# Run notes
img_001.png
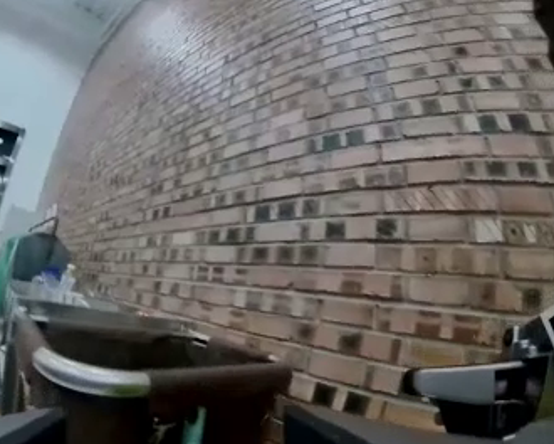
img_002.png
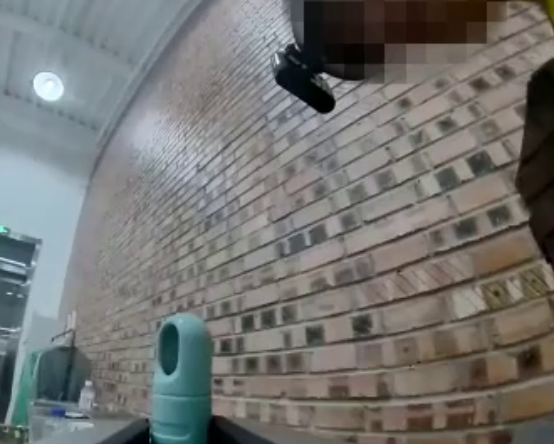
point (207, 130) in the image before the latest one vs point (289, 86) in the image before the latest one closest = point (289, 86) in the image before the latest one
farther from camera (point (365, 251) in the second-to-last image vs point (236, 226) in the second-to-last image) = point (236, 226) in the second-to-last image
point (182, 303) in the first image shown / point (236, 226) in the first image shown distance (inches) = 11.8
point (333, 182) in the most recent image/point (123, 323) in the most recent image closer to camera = point (333, 182) in the most recent image
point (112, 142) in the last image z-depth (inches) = 137.8
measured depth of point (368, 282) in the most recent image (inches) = 22.0
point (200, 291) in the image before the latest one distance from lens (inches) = 28.4
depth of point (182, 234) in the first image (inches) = 33.3
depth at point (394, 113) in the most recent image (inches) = 26.7
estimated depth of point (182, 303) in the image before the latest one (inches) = 28.9
